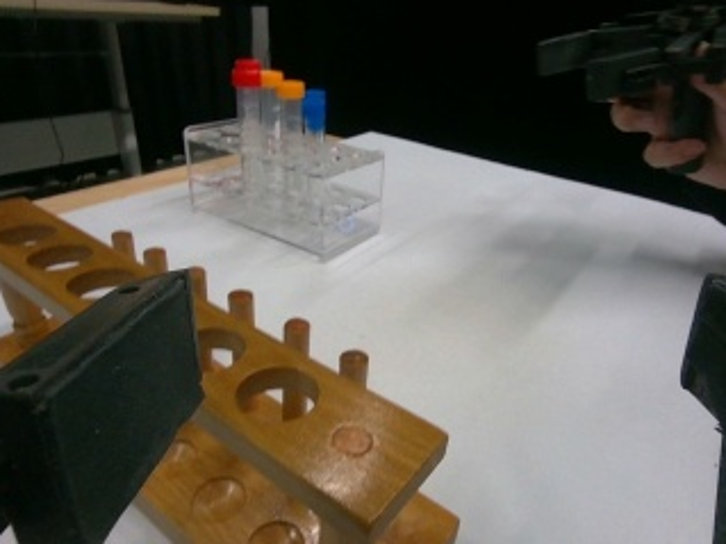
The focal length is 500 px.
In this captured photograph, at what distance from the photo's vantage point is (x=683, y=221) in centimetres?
50.1

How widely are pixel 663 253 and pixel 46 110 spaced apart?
2.125 meters

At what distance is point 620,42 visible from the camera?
0.347 meters

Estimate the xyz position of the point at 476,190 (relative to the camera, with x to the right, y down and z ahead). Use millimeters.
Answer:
(131, -94, 559)

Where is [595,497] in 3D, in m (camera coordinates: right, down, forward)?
(0.102, 0.099, 0.210)

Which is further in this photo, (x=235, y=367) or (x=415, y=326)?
(x=415, y=326)

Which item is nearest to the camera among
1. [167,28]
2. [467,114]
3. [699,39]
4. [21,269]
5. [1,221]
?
[21,269]

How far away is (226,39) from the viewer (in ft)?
8.053

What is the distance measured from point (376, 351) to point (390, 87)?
1083mm

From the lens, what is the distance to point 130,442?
0.071 metres

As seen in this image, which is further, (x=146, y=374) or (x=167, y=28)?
(x=167, y=28)

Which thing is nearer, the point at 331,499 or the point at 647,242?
the point at 331,499

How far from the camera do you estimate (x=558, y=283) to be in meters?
0.377

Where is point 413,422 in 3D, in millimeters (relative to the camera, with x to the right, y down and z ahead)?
(14, 40, 132)

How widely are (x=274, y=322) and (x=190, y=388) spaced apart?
0.230 metres

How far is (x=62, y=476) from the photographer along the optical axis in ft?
0.188

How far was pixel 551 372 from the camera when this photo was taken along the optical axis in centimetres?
28.3

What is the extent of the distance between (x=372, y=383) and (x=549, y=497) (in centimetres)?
10.4

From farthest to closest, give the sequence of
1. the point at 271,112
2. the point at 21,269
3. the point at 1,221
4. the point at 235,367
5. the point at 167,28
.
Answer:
the point at 167,28 > the point at 271,112 > the point at 1,221 > the point at 21,269 > the point at 235,367

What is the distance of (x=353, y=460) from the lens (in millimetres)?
120

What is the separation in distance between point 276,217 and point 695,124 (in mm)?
327

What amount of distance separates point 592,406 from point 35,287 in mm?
261

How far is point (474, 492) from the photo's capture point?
21.1 centimetres
